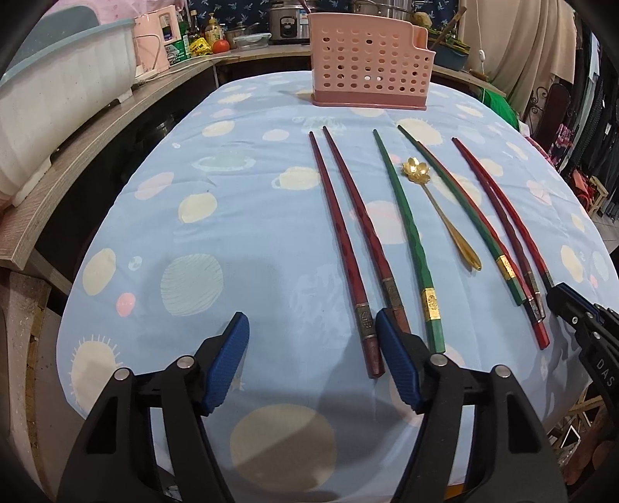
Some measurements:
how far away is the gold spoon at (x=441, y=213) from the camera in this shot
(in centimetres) 16.7cm
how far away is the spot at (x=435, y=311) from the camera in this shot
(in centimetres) 11.8cm
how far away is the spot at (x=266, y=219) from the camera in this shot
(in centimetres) 16.7cm
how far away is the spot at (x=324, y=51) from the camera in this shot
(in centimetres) 23.2cm
